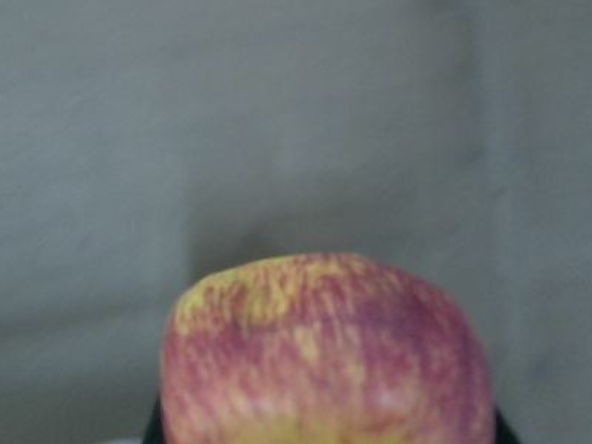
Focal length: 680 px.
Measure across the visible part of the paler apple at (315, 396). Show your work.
Physical size ≈ 5.9 cm
Edges: (161, 396), (491, 396)
Size in the image = 491 - 161 = 330 px
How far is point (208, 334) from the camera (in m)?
0.12
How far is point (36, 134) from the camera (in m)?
0.18
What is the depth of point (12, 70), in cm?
18.0
